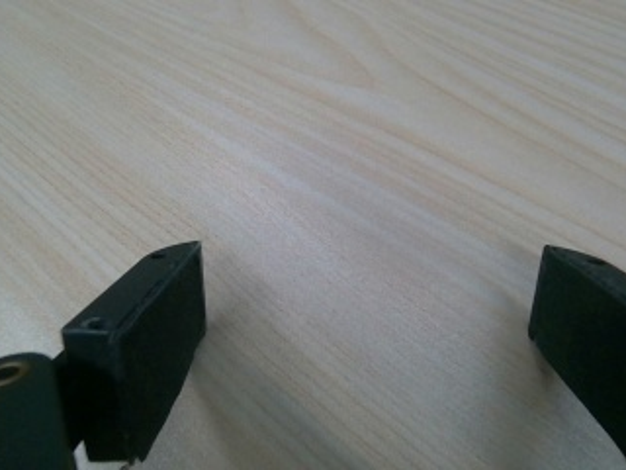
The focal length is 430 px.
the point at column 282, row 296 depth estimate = 108mm
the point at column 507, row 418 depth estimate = 92mm
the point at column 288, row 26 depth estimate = 160mm
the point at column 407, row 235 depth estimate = 115mm
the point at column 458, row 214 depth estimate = 118mm
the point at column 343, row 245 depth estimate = 114mm
